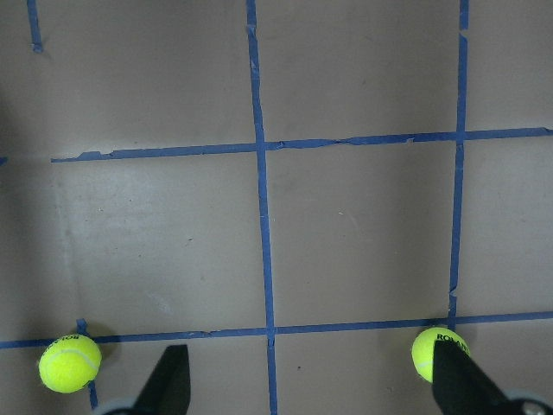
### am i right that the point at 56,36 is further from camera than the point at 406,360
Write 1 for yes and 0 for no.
0

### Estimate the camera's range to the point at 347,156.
approx. 0.475 metres

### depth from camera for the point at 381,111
approx. 0.464 metres

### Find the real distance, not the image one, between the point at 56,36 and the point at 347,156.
approx. 0.356 metres

